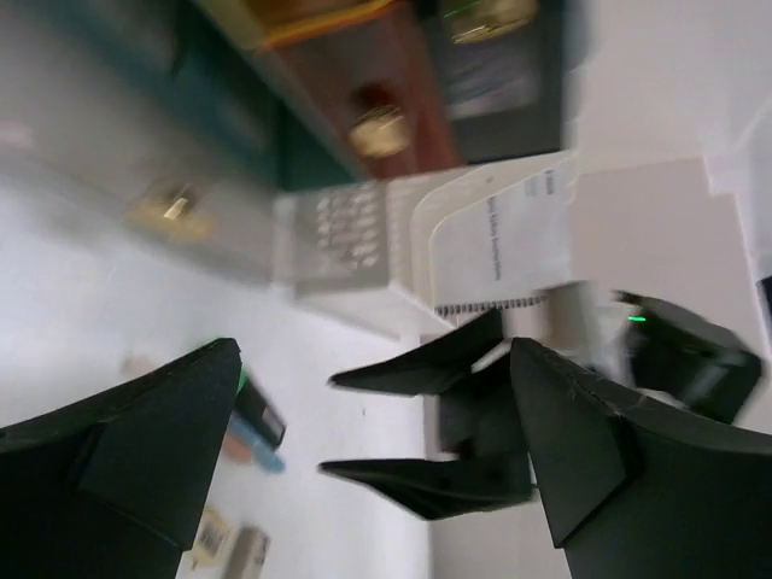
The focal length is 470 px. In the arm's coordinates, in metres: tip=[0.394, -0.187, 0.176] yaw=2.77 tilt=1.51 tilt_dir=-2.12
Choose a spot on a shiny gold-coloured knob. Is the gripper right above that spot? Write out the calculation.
Shiny gold-coloured knob: at (379, 135)
Going straight down, the gripper lands at: (31, 396)
Gap right in the picture ≈ 0.063 m
Gap up in the picture ≈ 0.165 m
Picture right, in the arm's axes = (cos(yaw), sin(yaw)) = (cos(2.77), sin(2.77)) = (-0.932, 0.363)
Picture up, in the arm's axes = (-sin(yaw), cos(yaw)) = (-0.363, -0.932)
Move = gap right * picture right + gap up * picture up = 0.063 * (-0.932, 0.363) + 0.165 * (-0.363, -0.932) = (-0.119, -0.131) m
Goal = tip + move = (0.394, -0.187) + (-0.119, -0.131) = (0.275, -0.318) m
Distance to move = sqrt((-0.119)^2 + (-0.131)^2) = 0.177 m
Lined up (within 0.02 m)? 0.177 >= 0.02, so no
